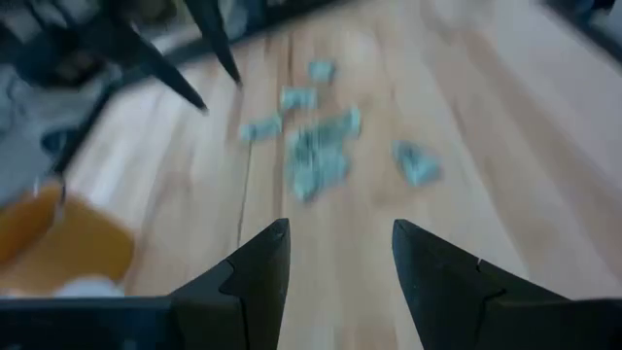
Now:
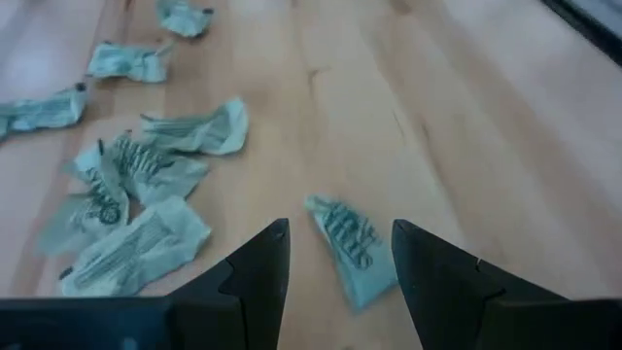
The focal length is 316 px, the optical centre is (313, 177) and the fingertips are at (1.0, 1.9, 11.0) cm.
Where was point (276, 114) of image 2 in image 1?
[374, 113]
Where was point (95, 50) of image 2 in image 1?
[282, 90]
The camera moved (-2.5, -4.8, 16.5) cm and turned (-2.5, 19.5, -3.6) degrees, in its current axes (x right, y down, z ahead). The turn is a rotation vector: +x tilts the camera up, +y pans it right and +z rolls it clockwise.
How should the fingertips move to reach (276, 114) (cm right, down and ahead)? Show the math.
In image 1: (374, 113)
Lens distortion: small
With the camera's turn undone = (374, 113) rotated by (2.5, -19.5, 3.6) degrees = (270, 100)
Disparity in y = 100 - 114 = -14 px
Pixels from centre = 100 - 177 = -77 px
Depth = (focal length · move down - pixels from centre · move ahead) / disparity = (316 · (-4.8) - (-77) · 16.5) / (-14) = (-1516.8 - (-1270.5)) / (-14) = -246.3 / (-14) = 17.6 cm
Right of the camera = (x - centre x) · depth / focal length = (276 - 313) · 17.6 / 316 = -2.1 cm
Down from the camera = (y - centre y) · depth / focal length = (114 - 177) · 17.6 / 316 = -3.5 cm
From the fingertips = (right, down, depth) - fingertips = (-2.1, -3.5, 17.6) - (1.0, 1.9, 11.0) = (-3.1, -5.4, 6.6) cm
Would the fingertips close on that exact spot? no
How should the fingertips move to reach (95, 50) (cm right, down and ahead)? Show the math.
In image 1: (282, 90)
Lens distortion: small
With the camera's turn undone = (282, 90) rotated by (2.5, -19.5, 3.6) degrees = (171, 60)
Disparity in x = 171 - 95 = 76 px
Pixels from centre = 171 - 313 = -142 px
Depth = (focal length · move right - pixels from centre · move ahead) / disparity = (316 · (-2.5) - (-142) · 16.5) / 76 = (-790 - (-2343)) / 76 = 1553 / 76 = 20.4 cm
Right of the camera ≈ -14.3 cm
Down from the camera ≈ -8.4 cm
From the fingertips = (right, down, depth) - fingertips = (-14.3, -8.4, 20.4) - (1.0, 1.9, 11.0) = (-15.3, -10.3, 9.4) cm
Would the fingertips close on that exact spot? no
